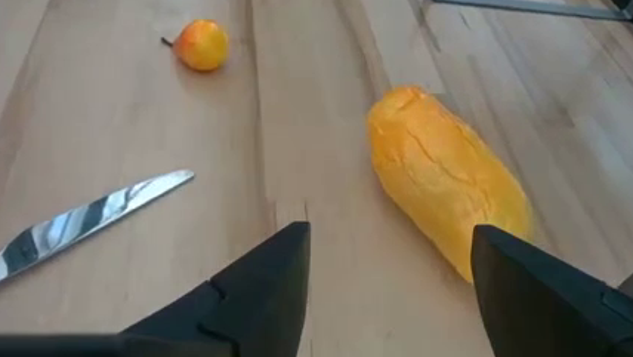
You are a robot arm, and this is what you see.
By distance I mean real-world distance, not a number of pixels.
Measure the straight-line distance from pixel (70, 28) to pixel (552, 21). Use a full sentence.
As the crow flies, pixel (70, 28) to pixel (552, 21) is 16.1in.
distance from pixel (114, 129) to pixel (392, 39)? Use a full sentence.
The segment joining pixel (114, 129) and pixel (392, 39) has a length of 8.5in.
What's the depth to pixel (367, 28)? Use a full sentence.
The z-distance from the camera to pixel (367, 28) is 15.0in.
